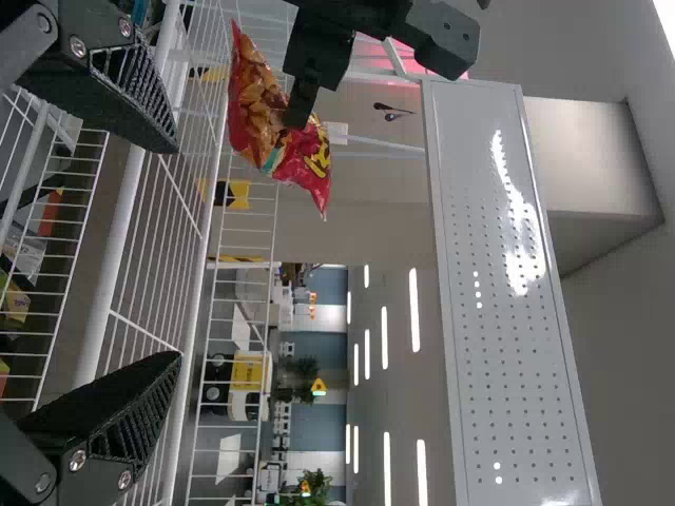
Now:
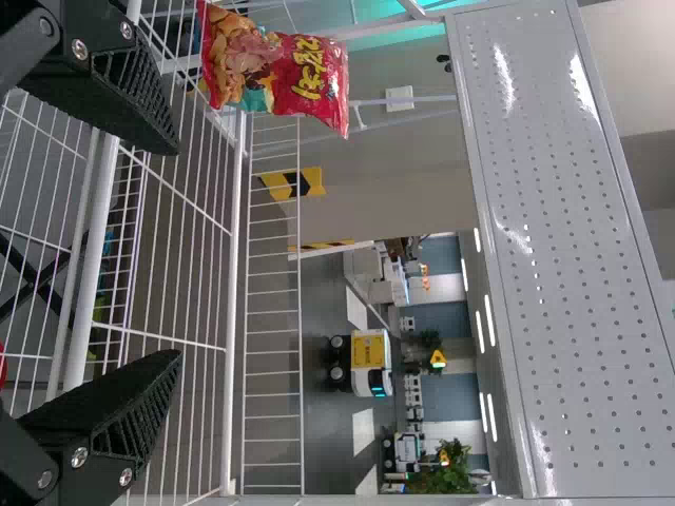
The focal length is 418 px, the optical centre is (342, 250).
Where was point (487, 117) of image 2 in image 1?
[451, 175]
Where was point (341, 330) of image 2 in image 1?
[223, 349]
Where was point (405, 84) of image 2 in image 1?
[342, 121]
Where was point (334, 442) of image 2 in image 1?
[199, 467]
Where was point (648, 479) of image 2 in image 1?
[550, 492]
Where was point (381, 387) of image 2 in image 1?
[256, 412]
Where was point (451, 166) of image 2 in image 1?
[373, 205]
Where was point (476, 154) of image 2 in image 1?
[439, 205]
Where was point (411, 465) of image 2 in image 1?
[272, 495]
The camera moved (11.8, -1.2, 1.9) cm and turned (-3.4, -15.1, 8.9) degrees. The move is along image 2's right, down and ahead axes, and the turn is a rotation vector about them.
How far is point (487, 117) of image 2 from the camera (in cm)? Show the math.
Match in image 1: (451, 175)
Lens distortion: small
Without the rotation = (451, 175) rotated by (3.4, 15.1, -8.9) degrees = (565, 112)
Parallax in x = 565 − 487 = 78 px
Pixels from centre = 565 − 342 = 223 px
Depth = (focal length × move right − pixels from centre × move ahead) / parallax = (418 × 11.8 − 223 × 1.9) / 78 = (4932.4 − 423.7) / 78 = 4508.7 / 78 = 57.8 cm
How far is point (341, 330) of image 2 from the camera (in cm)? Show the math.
Match in image 1: (223, 349)
Lens distortion: small
Without the rotation = (223, 349) rotated by (3.4, 15.1, -8.9) degrees = (350, 328)
Parallax in x = 350 − 341 = 9 px, too small to triangulate
Estimated depth ≈ 580.8 cm
